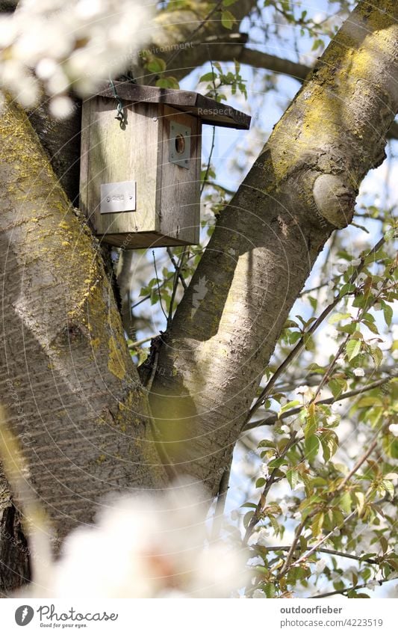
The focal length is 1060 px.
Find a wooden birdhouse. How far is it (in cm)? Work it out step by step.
Pixel: (145, 162)
Opposite edges: (126, 247), (163, 89)
Size in pixels = sqrt((163 - 126)**2 + (247 - 89)**2) = 162 px
Physical size ~ 27.7 cm
Distance from the camera = focal length * physical size / size in pixels = 1060 * 27.7 / 162 = 181.2 cm
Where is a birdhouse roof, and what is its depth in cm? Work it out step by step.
Pixel: (180, 102)
Opposite edges: (101, 89), (250, 119)
Size in pixels = sqrt((250 - 101)**2 + (119 - 89)**2) = 152 px
Physical size ~ 25.6 cm
Distance from the camera = focal length * physical size / size in pixels = 1060 * 25.6 / 152 = 178.5 cm
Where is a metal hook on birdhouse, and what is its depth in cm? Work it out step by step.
Pixel: (119, 107)
Opposite edges: (110, 78), (124, 129)
Size in pixels = sqrt((124 - 110)**2 + (129 - 78)**2) = 53 px
Physical size ~ 9.1 cm
Distance from the camera = focal length * physical size / size in pixels = 1060 * 9.1 / 53 = 182.0 cm
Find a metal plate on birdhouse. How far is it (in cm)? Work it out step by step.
Pixel: (180, 144)
Opposite edges: (178, 123), (181, 167)
Size in pixels = sqrt((181 - 178)**2 + (167 - 123)**2) = 44 px
Physical size ~ 7.5 cm
Distance from the camera = focal length * physical size / size in pixels = 1060 * 7.5 / 44 = 180.7 cm
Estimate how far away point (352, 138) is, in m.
1.720
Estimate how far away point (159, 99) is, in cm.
176.1
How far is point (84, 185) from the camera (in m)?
1.815
